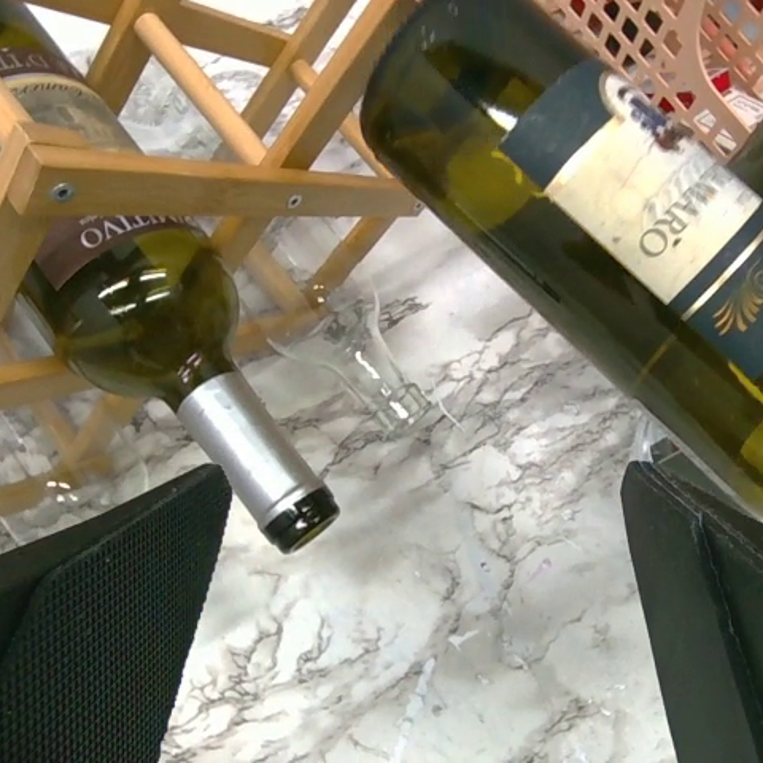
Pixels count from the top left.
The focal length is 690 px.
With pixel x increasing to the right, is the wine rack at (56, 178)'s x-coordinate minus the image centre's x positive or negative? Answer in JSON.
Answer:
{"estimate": "negative"}
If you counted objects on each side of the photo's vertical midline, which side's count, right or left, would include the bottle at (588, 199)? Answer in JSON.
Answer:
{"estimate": "right"}
